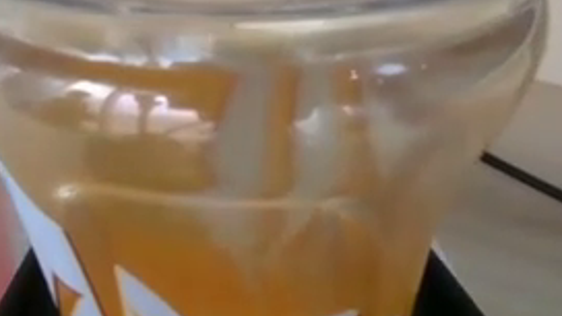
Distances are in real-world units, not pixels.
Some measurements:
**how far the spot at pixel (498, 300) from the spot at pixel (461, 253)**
about 26 mm

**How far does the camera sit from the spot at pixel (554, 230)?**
about 294 mm

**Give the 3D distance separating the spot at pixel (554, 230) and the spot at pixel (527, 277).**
about 33 mm

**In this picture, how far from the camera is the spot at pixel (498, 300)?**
about 262 mm

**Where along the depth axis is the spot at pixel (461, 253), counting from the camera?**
about 282 mm

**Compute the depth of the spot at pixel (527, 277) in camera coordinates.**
about 272 mm

